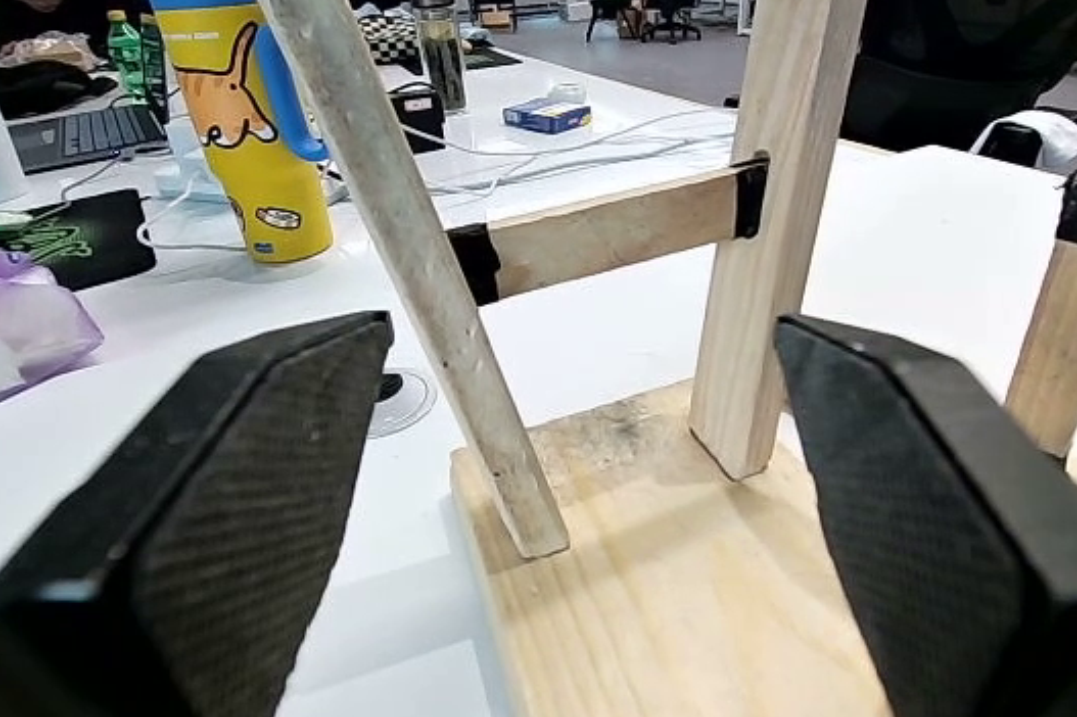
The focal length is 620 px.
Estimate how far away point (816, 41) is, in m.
0.197
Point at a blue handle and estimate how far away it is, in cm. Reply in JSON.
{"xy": [301, 146], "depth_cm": 47.2}
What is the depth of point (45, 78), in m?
1.138
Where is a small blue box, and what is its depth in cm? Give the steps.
Pixel: (542, 115)
Edge pixels: (506, 109), (588, 122)
Size in pixels = √((588 − 506)² + (122 − 109)²) = 83 px
True size ≈ 12.0 cm
Distance from the camera = focal length × true size / size in pixels = 620 × 12.0 / 83 = 89.6 cm
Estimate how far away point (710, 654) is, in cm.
19.2
